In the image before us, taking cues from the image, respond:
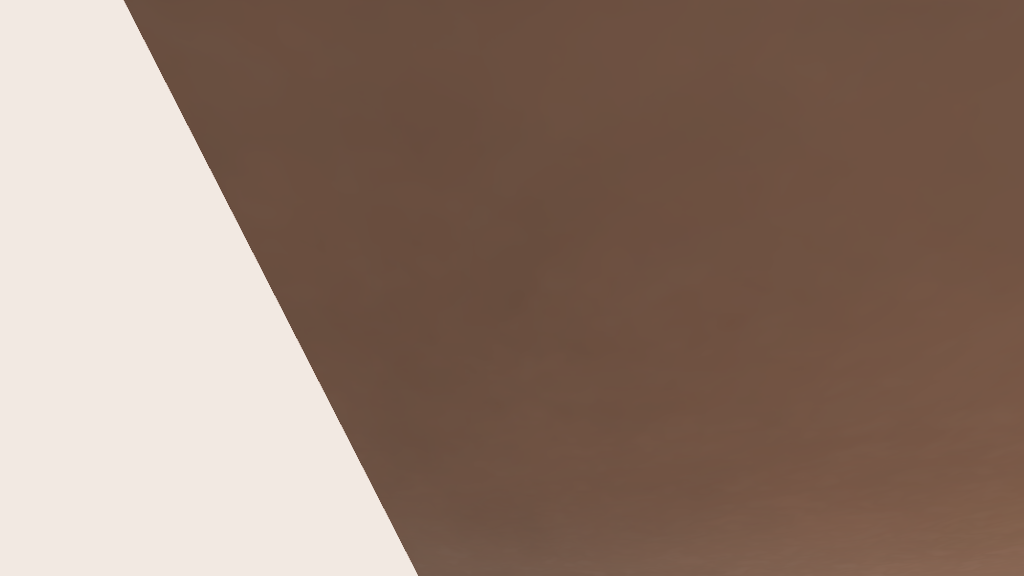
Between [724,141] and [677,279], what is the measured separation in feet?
0.357

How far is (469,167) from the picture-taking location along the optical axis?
0.266 m

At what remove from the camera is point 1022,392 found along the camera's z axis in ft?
1.382

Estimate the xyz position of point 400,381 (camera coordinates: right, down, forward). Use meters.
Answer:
(-0.109, 0.092, 0.427)

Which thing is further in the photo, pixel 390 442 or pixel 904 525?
pixel 904 525

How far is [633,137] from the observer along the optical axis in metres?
0.251

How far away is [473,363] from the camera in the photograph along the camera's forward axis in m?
0.404

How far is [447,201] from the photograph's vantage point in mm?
283

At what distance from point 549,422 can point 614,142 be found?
32.3 centimetres

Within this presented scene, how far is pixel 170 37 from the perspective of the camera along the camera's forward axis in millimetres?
219

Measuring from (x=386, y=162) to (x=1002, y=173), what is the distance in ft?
1.222

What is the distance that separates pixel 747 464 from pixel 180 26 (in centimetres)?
65.9

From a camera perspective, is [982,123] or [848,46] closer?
[848,46]

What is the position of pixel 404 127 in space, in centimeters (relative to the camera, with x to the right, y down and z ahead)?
(-6.2, -9.2, 24.9)

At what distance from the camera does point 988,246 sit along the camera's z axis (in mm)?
300

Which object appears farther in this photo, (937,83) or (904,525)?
(904,525)

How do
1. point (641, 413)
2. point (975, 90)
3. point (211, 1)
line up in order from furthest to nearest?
1. point (641, 413)
2. point (975, 90)
3. point (211, 1)

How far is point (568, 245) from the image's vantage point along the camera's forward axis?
30.6 centimetres

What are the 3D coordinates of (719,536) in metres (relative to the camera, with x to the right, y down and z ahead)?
(0.347, 0.415, 0.727)

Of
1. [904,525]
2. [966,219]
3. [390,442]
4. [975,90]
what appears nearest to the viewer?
[975,90]

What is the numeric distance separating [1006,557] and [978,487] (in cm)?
40.1

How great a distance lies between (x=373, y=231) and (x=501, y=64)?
0.461 ft

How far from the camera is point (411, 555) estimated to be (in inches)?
32.82
